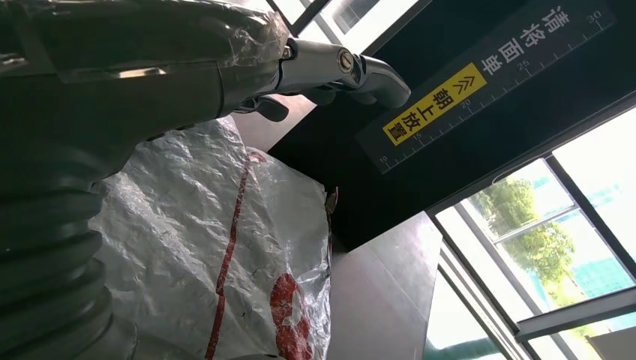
Prompt: Along the viewing direction, how far away is the spot at <589, 120>? Reply in plain English.
Response: Close to 0.241 metres.

